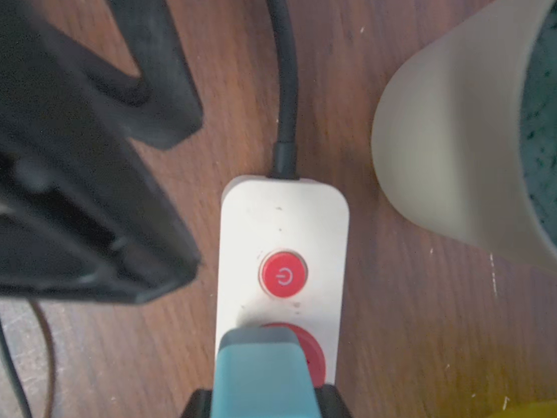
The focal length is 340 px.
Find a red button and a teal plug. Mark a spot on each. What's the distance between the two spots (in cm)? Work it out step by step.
Red button: pixel (282, 275), depth ≈ 12.2 cm
Teal plug: pixel (262, 406), depth ≈ 7.7 cm
Difference across the image ≈ 2.2 cm
Depth difference = 12.2 - 7.7 = 4.5 cm
Total distance = sqrt(difference across the image^2 + depth difference^2) = sqrt(2.2^2 + 4.5^2) = 5.0 cm
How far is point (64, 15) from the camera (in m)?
0.131
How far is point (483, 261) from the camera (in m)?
0.164
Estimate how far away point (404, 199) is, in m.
0.137
